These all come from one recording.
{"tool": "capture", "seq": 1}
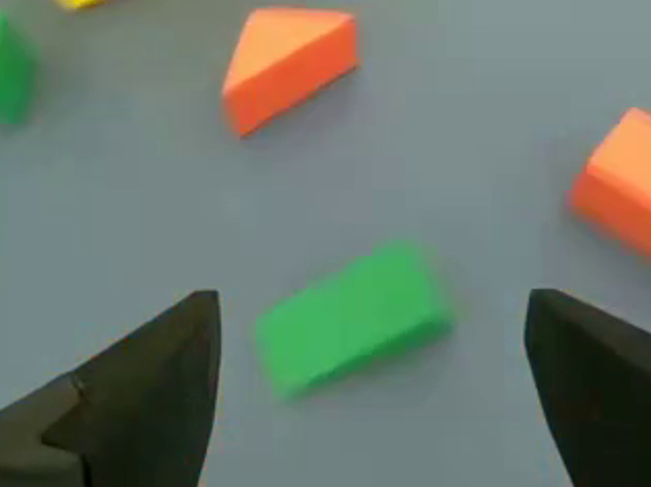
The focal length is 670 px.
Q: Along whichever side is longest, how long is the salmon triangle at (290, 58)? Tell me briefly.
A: The estimated length of the salmon triangle at (290, 58) is 5.7 centimetres.
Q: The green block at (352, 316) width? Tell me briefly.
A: The real width of the green block at (352, 316) is roughly 3.1 centimetres.
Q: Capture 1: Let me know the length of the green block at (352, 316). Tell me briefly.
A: The actual length of the green block at (352, 316) is close to 6.4 centimetres.
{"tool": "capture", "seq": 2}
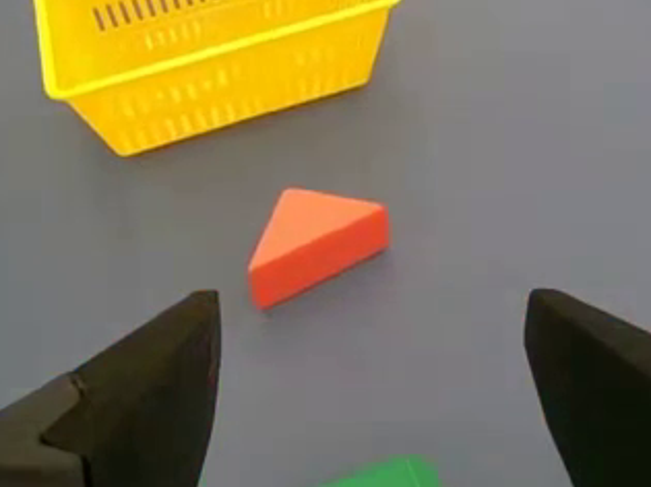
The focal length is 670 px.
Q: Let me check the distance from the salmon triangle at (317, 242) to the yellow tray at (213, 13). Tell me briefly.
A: Going straight from the salmon triangle at (317, 242) to the yellow tray at (213, 13) covers 17.2 centimetres.
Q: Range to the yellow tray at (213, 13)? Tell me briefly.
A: The distance from the camera to the yellow tray at (213, 13) is 36.1 centimetres.
